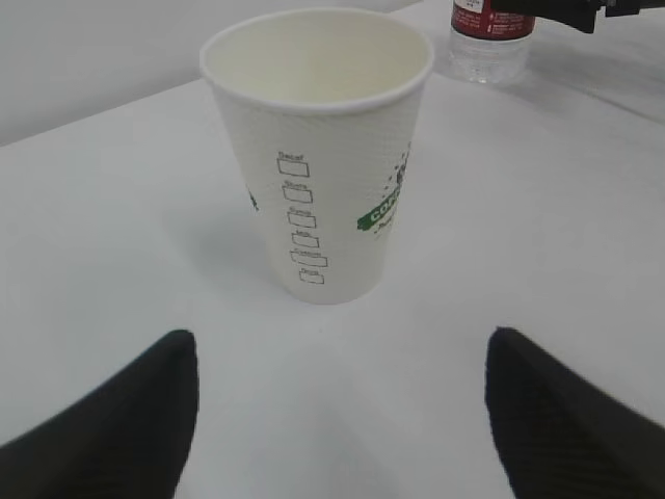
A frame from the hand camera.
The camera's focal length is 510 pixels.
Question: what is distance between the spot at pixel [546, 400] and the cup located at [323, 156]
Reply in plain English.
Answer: Estimated: 4.5 inches.

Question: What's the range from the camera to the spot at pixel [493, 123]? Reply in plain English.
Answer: Looks like 14.8 inches.

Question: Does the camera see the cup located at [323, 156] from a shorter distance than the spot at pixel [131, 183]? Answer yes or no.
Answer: Yes

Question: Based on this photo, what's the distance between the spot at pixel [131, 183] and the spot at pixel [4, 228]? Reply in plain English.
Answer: Estimated: 3.0 inches.

